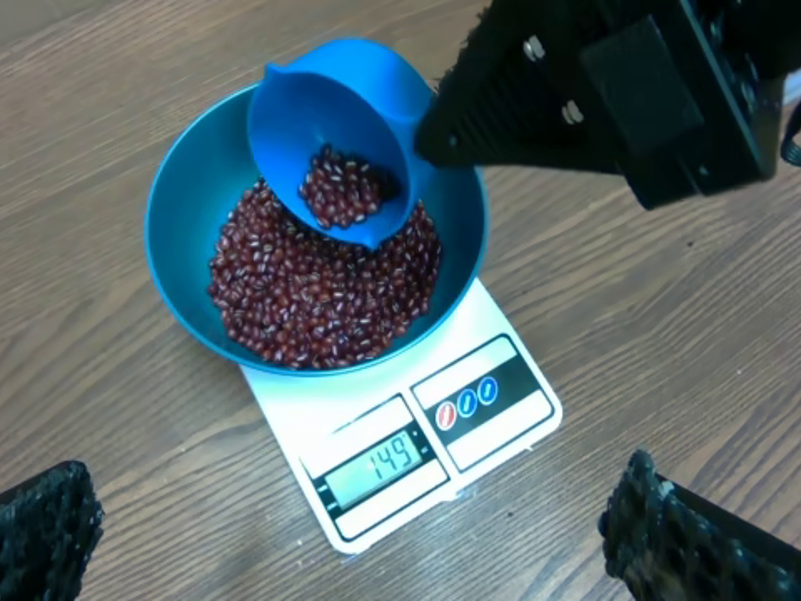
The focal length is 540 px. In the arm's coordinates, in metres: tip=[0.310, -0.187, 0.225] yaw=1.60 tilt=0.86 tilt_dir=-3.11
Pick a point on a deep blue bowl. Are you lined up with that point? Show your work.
Deep blue bowl: at (206, 174)
Spot straight below the gripper: (363, 517)
Error right in the image: about -0.088 m
Error up in the image: about 0.177 m
Image right, in the arm's axes = (cos(yaw), sin(yaw)) = (cos(1.60), sin(1.60)) = (-0.029, 1.000)
Image up, in the arm's axes = (-sin(yaw), cos(yaw)) = (-1.000, -0.029)
Move = error right * image right + error up * image up = -0.088 * (-0.029, 1.000) + 0.177 * (-1.000, -0.029) = (-0.174, -0.093) m
New position = tip + move = (0.310, -0.187) + (-0.174, -0.093) = (0.136, -0.280) m
Distance to move = sqrt((-0.174)^2 + (-0.093)^2) = 0.197 m
Lined up (within 0.02 m)? 0.197 >= 0.02, so no
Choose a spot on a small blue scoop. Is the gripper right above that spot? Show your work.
Small blue scoop: at (314, 99)
Spot straight below the gripper: (363, 517)
Error right in the image: about -0.023 m
Error up in the image: about 0.175 m
Image right, in the arm's axes = (cos(yaw), sin(yaw)) = (cos(1.60), sin(1.60)) = (-0.029, 1.000)
Image up, in the arm's axes = (-sin(yaw), cos(yaw)) = (-1.000, -0.029)
Move = error right * image right + error up * image up = -0.023 * (-0.029, 1.000) + 0.175 * (-1.000, -0.029) = (-0.174, -0.028) m
New position = tip + move = (0.310, -0.187) + (-0.174, -0.028) = (0.136, -0.215) m
Distance to move = sqrt((-0.174)^2 + (-0.028)^2) = 0.176 m
Lined up (within 0.02 m)? 0.176 >= 0.02, so no
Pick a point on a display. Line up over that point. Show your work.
Display: at (387, 459)
Spot straight below the gripper: (363, 517)
Error right in the image: about 0.014 m
Error up in the image: about 0.031 m
Image right, in the arm's axes = (cos(yaw), sin(yaw)) = (cos(1.60), sin(1.60)) = (-0.029, 1.000)
Image up, in the arm's axes = (-sin(yaw), cos(yaw)) = (-1.000, -0.029)
Move = error right * image right + error up * image up = 0.014 * (-0.029, 1.000) + 0.031 * (-1.000, -0.029) = (-0.031, 0.013) m
New position = tip + move = (0.310, -0.187) + (-0.031, 0.013) = (0.279, -0.174) m
Distance to move = sqrt((-0.031)^2 + 0.013^2) = 0.034 m
Lined up to begin with (within 0.02 m)? 0.034 >= 0.02, so no
